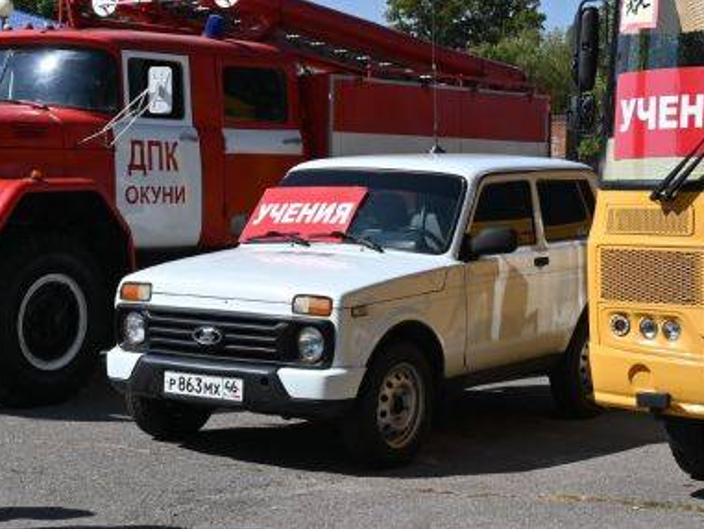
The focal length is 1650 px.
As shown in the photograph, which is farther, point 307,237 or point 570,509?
point 307,237

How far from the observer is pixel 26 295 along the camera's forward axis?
1132 cm

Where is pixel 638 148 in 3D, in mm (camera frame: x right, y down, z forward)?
(1410, -565, 8027)

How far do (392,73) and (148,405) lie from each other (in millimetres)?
5624

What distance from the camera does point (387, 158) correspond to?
35.6ft

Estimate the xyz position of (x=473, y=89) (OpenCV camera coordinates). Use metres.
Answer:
(1.15, -1.65, 15.51)

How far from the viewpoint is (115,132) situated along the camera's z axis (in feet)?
39.8

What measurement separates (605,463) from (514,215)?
6.00ft

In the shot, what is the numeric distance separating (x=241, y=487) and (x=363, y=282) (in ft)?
4.22

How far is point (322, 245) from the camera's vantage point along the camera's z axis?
1021 centimetres

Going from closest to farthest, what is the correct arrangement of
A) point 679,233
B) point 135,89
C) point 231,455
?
1. point 679,233
2. point 231,455
3. point 135,89

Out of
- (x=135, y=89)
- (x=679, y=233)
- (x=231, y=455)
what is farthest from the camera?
(x=135, y=89)

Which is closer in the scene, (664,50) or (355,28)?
(664,50)

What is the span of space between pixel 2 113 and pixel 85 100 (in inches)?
28.2

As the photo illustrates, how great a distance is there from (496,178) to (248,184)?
3192mm

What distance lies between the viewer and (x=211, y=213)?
42.1ft

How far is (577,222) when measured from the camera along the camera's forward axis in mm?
11132

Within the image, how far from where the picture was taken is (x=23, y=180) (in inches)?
452

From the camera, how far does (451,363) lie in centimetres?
972

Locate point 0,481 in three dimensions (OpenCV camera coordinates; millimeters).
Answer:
(-1803, 1111, 8810)

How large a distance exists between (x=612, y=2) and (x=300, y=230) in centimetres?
283

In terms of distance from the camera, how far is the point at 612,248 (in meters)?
8.12

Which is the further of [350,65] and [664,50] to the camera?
[350,65]
